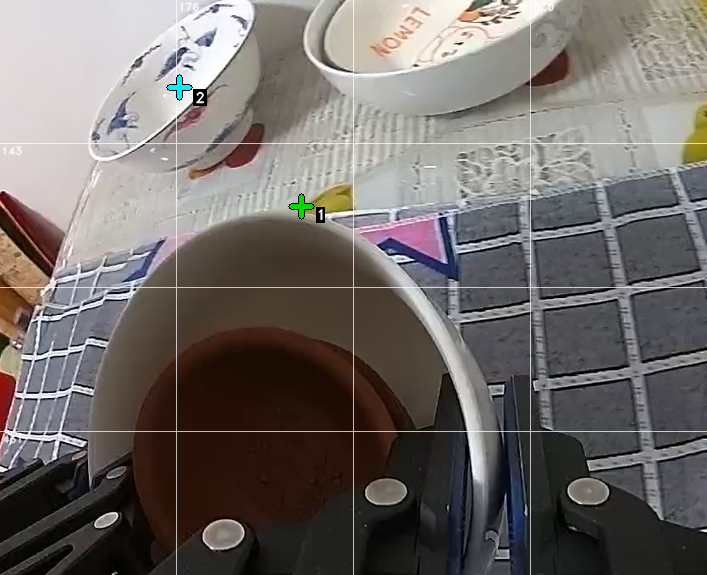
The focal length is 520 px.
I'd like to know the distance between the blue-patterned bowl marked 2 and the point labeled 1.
9.0 inches.

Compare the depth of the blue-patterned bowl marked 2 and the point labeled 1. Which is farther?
The blue-patterned bowl marked 2.

